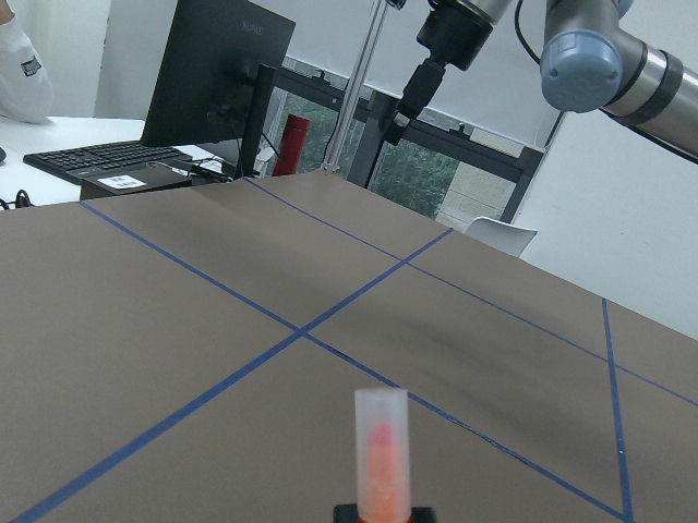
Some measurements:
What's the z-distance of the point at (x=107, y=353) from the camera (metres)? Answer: 0.471
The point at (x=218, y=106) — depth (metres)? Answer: 1.122
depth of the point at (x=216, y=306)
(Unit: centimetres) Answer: 60.7
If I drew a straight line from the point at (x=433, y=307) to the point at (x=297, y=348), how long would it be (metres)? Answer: 0.307
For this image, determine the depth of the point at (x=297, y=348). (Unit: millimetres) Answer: 585
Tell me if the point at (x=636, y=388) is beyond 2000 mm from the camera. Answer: no
